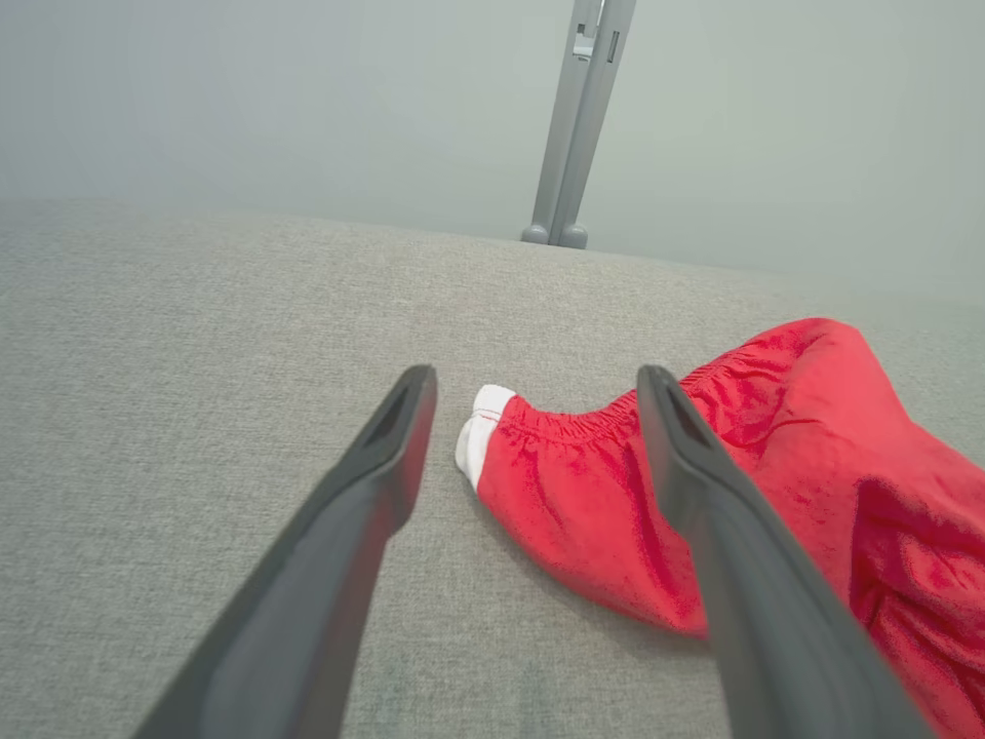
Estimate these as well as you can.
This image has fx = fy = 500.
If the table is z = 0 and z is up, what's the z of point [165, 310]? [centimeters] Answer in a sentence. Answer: Measured up from the table, point [165, 310] is at 0.0 centimeters.
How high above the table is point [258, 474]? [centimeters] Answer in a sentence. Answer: Point [258, 474] is 0.0 centimeters above the table.
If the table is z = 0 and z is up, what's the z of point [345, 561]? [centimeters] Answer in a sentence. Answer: Relative to the table, the height of point [345, 561] is 13.0 centimeters.
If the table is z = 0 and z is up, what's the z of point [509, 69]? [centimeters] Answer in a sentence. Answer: Measured up from the table, point [509, 69] is at 5.0 centimeters.
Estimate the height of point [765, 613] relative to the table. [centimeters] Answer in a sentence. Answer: Measured up from the table, point [765, 613] is at 14.2 centimeters.
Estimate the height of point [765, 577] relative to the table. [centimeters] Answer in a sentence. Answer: Measured up from the table, point [765, 577] is at 14.3 centimeters.
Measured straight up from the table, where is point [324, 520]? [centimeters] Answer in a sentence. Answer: Relative to the table, the height of point [324, 520] is 13.1 centimeters.
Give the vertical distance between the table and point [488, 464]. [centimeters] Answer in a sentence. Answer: Measured up from the table, point [488, 464] is at 2.1 centimeters.
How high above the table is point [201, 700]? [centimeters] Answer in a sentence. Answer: Measured up from the table, point [201, 700] is at 13.4 centimeters.
